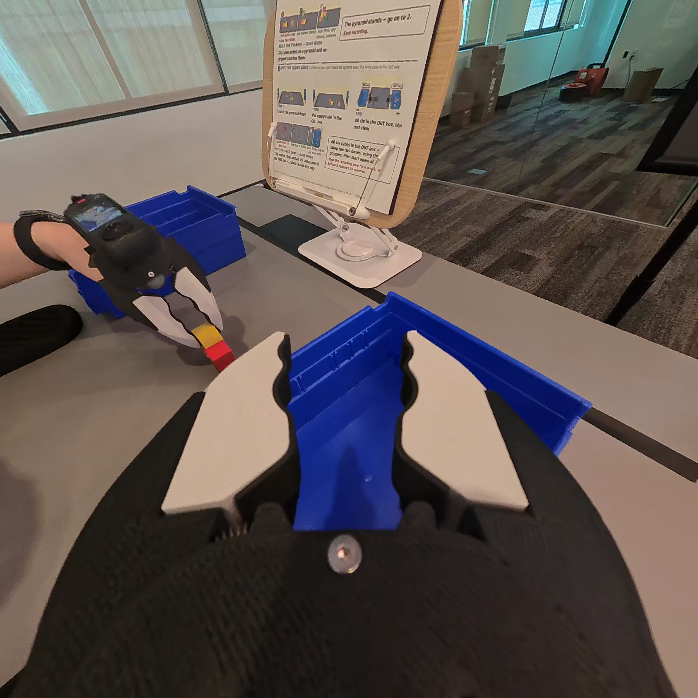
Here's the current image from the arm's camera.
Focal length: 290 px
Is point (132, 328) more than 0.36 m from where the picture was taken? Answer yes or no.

yes

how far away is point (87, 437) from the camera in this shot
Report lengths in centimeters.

It's about 35.9 cm away.

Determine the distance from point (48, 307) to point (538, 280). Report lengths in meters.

Approximately 1.968 m.

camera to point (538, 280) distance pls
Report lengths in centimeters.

The camera is 163.3 cm from point (538, 280).

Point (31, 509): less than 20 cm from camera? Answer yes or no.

no

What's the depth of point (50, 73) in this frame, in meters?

About 1.902 m from the camera.

